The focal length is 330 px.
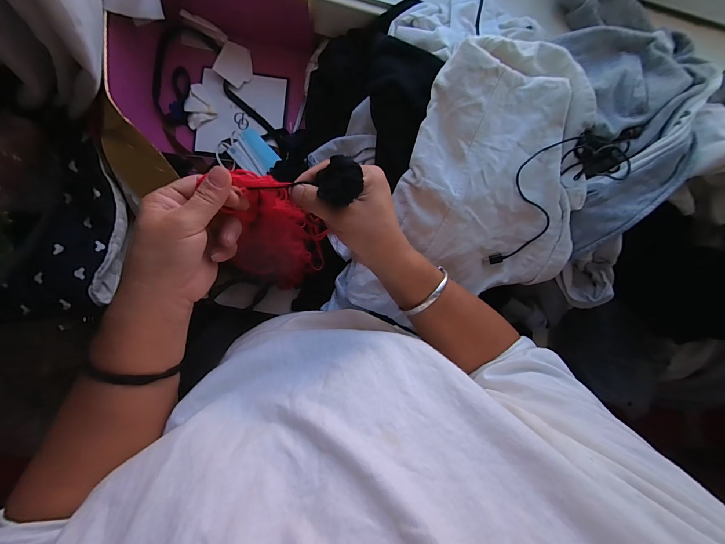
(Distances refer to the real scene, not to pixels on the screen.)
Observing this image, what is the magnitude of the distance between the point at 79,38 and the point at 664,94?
615mm

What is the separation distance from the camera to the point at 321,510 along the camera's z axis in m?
0.183

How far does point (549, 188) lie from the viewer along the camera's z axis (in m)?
0.384

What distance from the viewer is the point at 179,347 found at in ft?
0.914

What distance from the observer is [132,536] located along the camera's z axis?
18.2cm

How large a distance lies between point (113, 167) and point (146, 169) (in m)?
0.040

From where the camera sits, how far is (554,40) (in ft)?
1.347

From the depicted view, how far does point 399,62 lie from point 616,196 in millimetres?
298

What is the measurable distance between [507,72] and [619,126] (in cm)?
15.7

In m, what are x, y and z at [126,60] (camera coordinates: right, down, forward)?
(-0.314, -0.282, 0.439)

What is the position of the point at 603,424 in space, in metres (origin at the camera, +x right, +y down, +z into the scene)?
(0.166, 0.105, 0.226)

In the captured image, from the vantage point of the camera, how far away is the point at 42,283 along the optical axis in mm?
419

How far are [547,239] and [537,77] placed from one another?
7.32 inches

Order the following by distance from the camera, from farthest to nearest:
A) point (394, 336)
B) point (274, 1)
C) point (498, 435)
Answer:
point (274, 1), point (394, 336), point (498, 435)

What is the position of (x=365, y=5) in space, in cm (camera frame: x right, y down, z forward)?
(0.4, -35.8, 44.2)

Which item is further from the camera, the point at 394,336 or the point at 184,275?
the point at 394,336

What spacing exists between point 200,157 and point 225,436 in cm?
42.9

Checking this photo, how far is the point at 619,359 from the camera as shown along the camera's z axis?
513 millimetres

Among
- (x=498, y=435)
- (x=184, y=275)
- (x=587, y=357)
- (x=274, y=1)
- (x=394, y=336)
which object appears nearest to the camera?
(x=498, y=435)

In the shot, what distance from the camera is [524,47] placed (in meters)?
0.373

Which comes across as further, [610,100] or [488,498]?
[610,100]

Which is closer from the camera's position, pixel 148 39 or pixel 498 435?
pixel 498 435

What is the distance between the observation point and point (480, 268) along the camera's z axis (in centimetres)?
41.8
